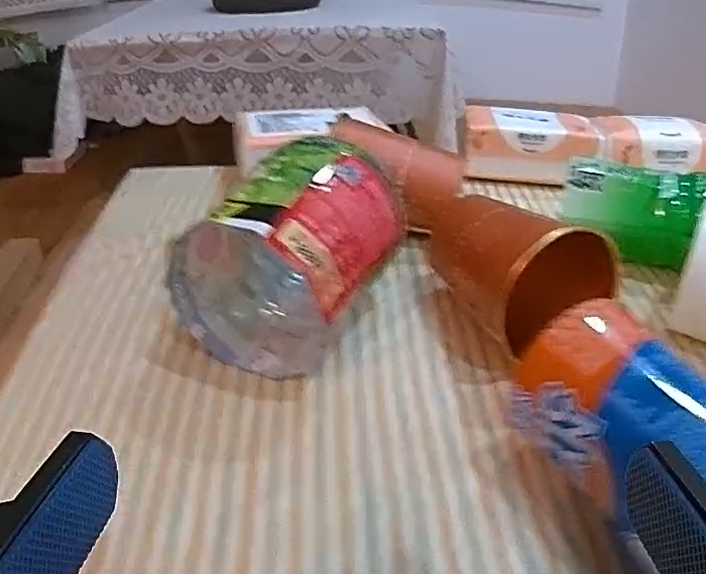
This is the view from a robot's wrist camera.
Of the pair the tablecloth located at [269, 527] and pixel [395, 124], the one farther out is pixel [395, 124].
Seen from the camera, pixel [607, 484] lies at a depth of 18.7 cm.
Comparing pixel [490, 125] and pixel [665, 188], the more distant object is pixel [490, 125].
